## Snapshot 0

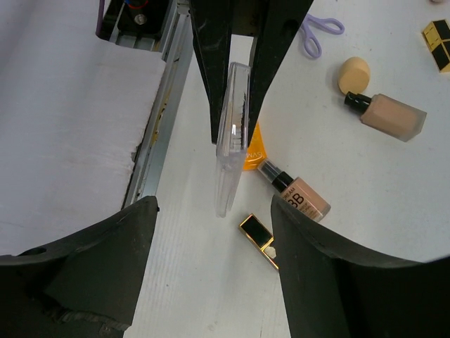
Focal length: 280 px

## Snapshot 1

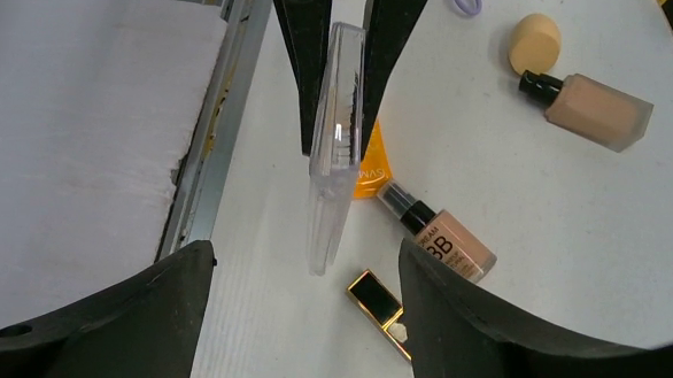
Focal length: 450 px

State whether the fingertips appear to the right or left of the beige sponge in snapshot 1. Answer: left
